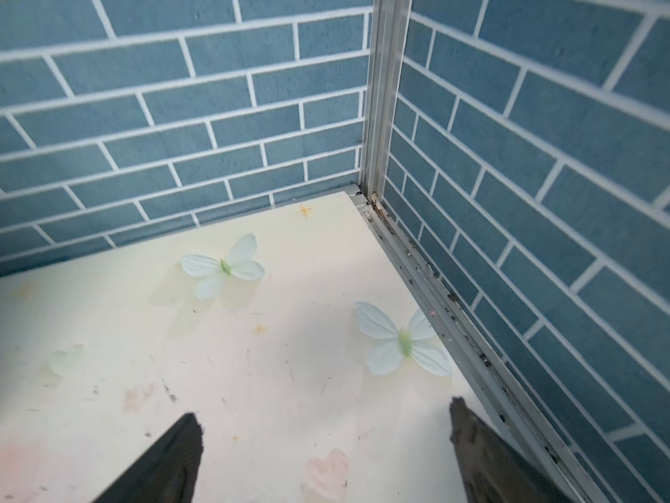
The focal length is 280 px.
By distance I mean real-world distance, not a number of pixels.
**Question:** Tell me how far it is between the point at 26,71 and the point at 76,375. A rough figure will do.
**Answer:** ~28 cm

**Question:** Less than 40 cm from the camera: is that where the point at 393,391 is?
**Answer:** yep

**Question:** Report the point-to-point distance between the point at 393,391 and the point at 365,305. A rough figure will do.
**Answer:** The distance is about 9 cm.

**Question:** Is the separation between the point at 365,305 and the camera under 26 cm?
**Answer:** nope

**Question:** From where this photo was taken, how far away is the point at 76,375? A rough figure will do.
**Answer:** 27 cm, roughly.

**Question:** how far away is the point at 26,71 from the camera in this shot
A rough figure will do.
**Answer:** Close to 25 cm.

